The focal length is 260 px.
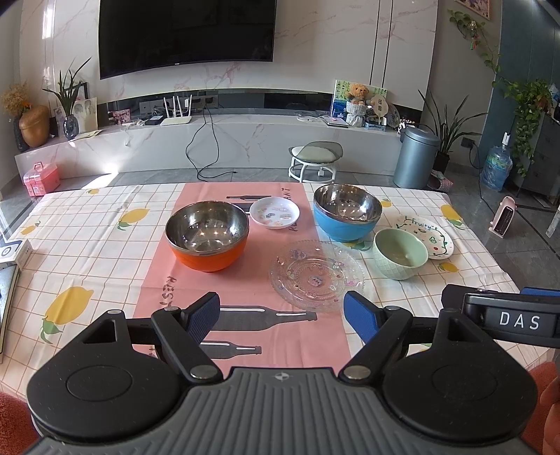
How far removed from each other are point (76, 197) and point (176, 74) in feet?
4.299

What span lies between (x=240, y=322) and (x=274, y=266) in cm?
11.7

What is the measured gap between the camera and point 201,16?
1.113 meters

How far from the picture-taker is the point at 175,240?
14.26 inches

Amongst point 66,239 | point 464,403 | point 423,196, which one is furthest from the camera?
point 423,196

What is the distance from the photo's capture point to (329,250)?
0.451 metres

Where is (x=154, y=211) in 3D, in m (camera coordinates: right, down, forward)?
(-0.268, -0.045, 0.507)

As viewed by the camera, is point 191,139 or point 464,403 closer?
point 464,403

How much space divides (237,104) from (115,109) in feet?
3.098

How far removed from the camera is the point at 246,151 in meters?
1.562

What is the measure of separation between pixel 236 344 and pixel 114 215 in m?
0.404

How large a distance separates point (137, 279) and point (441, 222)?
658mm

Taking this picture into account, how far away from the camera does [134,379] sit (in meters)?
0.050

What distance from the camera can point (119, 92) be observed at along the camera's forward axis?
1.416 metres

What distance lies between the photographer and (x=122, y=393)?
0.044 metres

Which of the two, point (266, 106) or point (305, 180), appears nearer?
point (305, 180)

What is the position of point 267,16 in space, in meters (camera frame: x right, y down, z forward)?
(-0.076, -1.284, 1.151)

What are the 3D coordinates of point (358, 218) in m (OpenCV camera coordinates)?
(0.144, -0.027, 0.464)

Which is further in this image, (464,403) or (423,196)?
(423,196)

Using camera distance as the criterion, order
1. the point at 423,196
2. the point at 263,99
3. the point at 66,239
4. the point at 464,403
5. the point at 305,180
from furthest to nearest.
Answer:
the point at 263,99 > the point at 305,180 > the point at 423,196 > the point at 66,239 > the point at 464,403

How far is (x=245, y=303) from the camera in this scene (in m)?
0.350

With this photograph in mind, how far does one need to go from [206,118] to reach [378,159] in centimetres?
117.2

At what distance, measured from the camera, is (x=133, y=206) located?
1.707 feet
